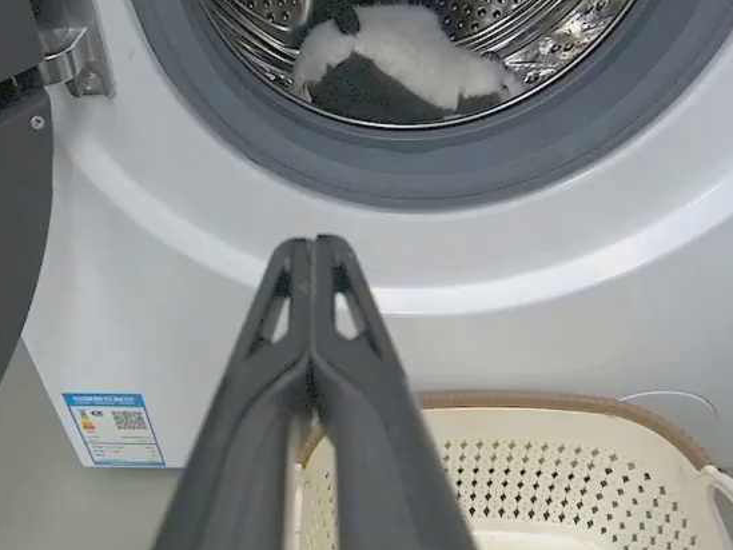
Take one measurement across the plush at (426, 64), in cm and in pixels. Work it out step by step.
Physical span ≈ 18.6 cm
Endpoints: (297, 59), (508, 68)
Span in the image = sqrt((508 - 297)^2 + (68 - 59)^2) = 211 px
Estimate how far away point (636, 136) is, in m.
0.40
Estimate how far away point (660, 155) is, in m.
0.40
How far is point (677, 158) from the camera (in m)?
0.40
